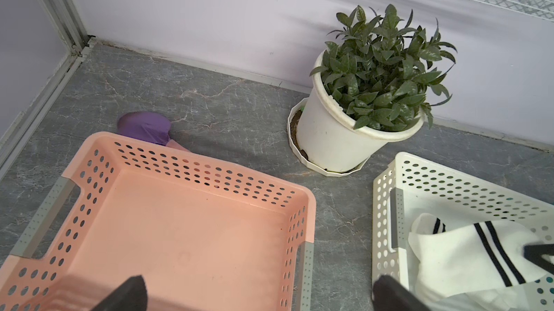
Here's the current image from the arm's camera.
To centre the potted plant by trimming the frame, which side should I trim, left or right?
Left
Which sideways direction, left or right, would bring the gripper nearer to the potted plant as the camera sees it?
Right
